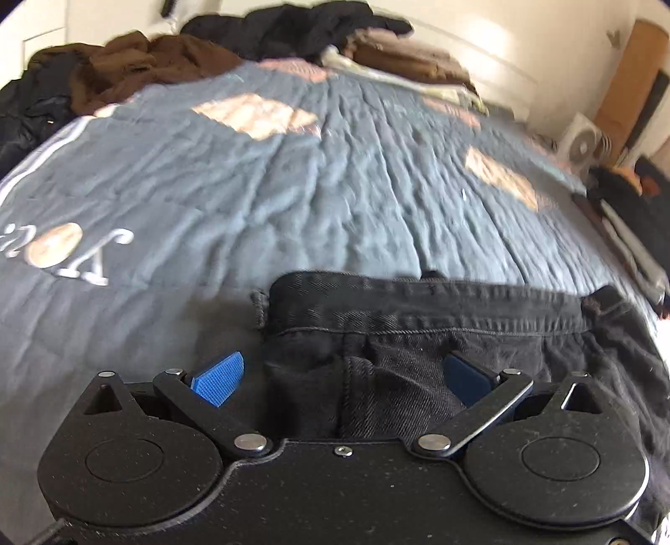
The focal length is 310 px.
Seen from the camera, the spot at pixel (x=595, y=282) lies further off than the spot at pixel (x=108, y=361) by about 26.4 cm.
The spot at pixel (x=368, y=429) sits 13.0 cm from the camera.
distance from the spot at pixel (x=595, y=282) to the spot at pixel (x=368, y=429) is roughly 52.6 cm
